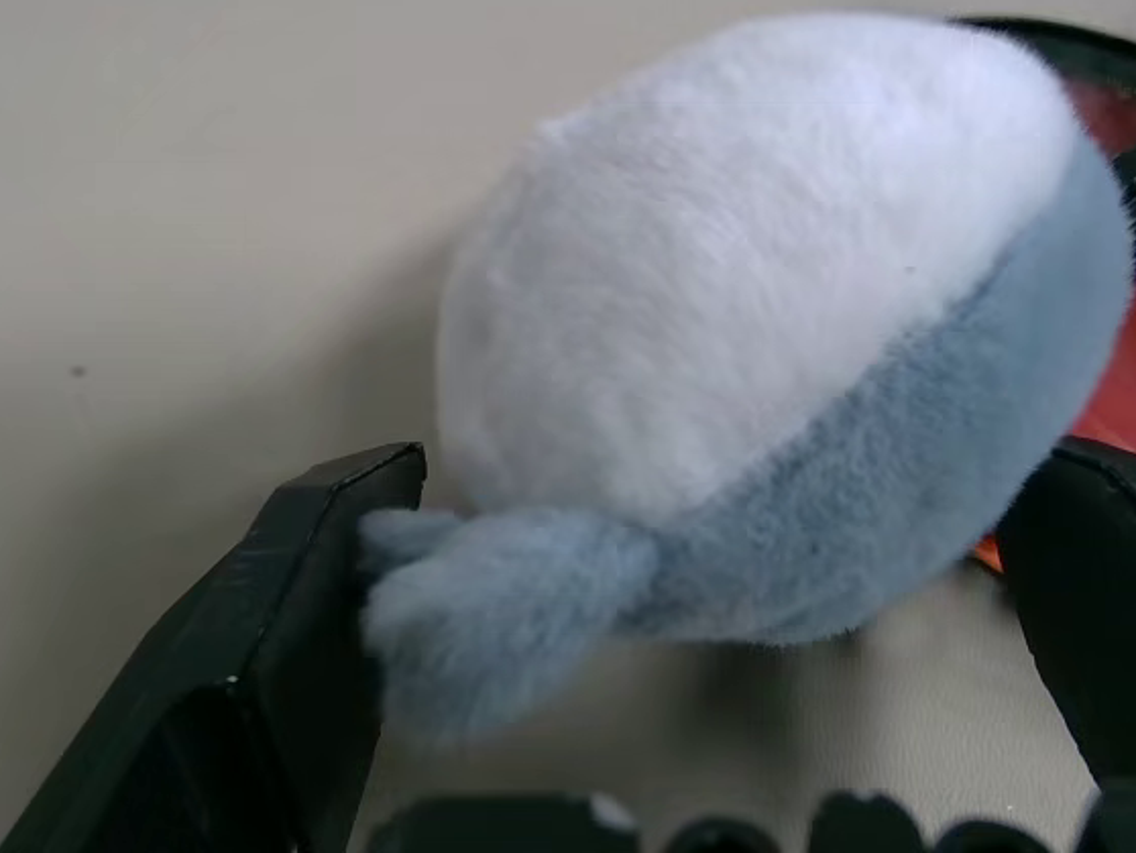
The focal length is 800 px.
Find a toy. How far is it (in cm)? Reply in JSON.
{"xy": [786, 302], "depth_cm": 6.7}
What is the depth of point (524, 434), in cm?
7.1
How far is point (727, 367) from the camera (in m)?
0.066
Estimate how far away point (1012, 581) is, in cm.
9.3
